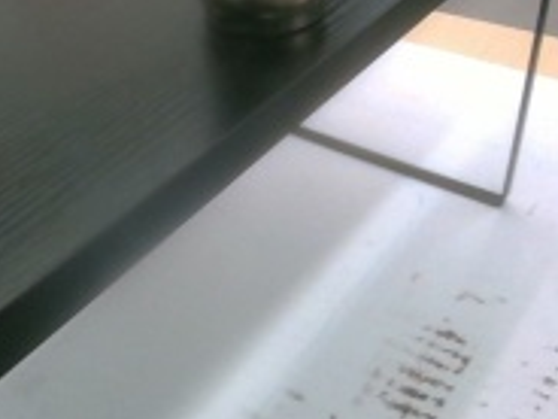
The depth at point (471, 384) is 361 mm.
Comparing how far point (222, 365) and point (183, 232) are from the camera, the farther is point (183, 232).
The camera's distance to point (171, 171) comes out to 151 mm.
